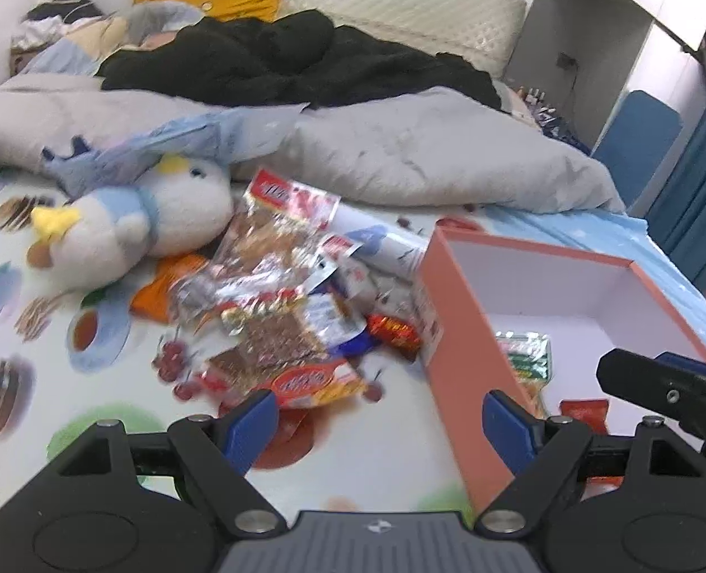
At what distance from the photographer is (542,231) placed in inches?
29.04

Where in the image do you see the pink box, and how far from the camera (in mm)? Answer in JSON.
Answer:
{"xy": [461, 340], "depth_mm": 355}

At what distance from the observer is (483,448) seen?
308mm

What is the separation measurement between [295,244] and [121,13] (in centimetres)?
122.3

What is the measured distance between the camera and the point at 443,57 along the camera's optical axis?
1.451 metres

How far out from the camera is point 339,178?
1.987 feet

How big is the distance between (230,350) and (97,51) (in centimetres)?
114.0

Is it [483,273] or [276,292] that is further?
[483,273]

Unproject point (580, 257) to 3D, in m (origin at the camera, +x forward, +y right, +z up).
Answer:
(0.485, 0.293, 0.039)

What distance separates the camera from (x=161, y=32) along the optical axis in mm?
1060

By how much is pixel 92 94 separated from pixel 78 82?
0.226 meters

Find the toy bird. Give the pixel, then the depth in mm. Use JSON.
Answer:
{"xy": [147, 223], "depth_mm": 385}

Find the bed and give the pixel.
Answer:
(19, 374)

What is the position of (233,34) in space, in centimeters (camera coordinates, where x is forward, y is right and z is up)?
(69.7, -24.3, 49.6)

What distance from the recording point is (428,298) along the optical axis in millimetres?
425

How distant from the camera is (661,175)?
1.937 meters

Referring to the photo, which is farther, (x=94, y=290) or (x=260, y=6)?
(x=260, y=6)

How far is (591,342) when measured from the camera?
522mm

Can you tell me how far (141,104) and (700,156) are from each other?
264.8 centimetres

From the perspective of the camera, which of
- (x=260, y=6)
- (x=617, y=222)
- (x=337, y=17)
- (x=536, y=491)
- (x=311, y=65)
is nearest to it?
(x=536, y=491)

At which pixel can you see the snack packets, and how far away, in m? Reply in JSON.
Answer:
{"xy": [273, 313], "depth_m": 0.411}
